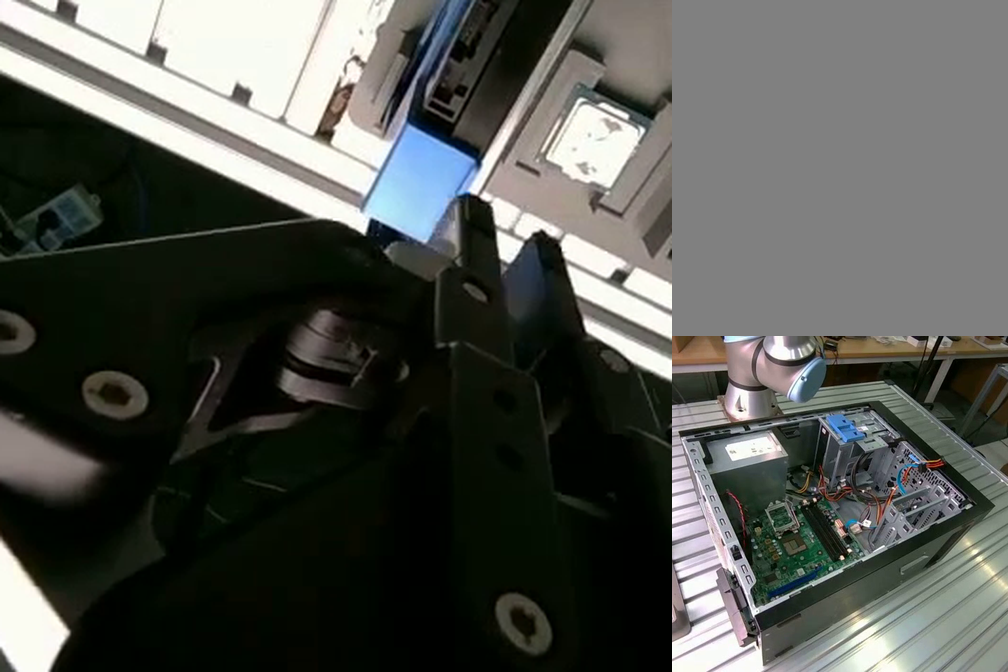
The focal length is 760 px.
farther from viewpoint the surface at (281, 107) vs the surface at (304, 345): the surface at (281, 107)
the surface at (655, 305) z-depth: 36.5 centimeters
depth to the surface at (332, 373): 11.2 centimeters
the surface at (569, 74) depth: 29.4 centimeters
